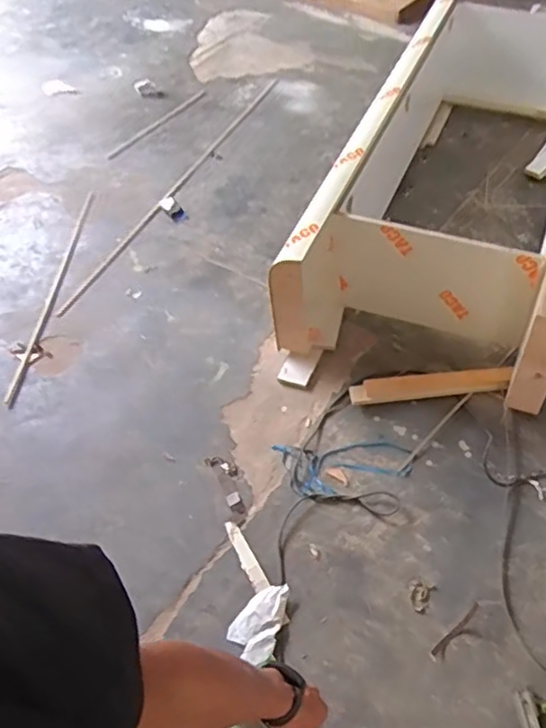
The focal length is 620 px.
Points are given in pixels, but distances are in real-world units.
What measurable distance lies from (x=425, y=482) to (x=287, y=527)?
40.6 centimetres

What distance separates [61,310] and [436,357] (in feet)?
4.126

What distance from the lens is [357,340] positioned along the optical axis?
2017 mm

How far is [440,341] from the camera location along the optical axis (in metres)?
1.991

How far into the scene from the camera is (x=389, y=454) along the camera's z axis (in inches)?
68.32

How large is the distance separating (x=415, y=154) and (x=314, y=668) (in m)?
2.144

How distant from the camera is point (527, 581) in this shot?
55.96 inches

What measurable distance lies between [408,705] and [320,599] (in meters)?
0.321

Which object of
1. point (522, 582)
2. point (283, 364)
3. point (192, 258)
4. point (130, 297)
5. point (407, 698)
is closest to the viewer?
point (407, 698)

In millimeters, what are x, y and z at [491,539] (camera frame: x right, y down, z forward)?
(574, 459, 1506)

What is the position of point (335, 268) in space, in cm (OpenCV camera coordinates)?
(20.6, -28.2, 198.0)

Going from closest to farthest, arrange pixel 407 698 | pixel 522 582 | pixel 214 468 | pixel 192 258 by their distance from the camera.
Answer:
1. pixel 407 698
2. pixel 522 582
3. pixel 214 468
4. pixel 192 258

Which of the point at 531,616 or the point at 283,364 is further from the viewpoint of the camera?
the point at 283,364

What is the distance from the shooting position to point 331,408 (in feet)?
6.034

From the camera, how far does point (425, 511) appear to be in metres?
1.597

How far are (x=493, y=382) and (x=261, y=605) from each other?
37.88 inches

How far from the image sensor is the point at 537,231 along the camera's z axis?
2343 mm

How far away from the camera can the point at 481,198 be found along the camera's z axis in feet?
8.094

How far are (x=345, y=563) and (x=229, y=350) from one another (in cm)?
81.7

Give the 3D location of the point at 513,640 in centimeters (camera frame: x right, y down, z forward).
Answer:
(57.6, 66.0, 133.6)

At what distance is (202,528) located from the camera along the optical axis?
5.261 feet

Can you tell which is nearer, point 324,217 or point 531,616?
point 531,616

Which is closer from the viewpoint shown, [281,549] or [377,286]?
[281,549]
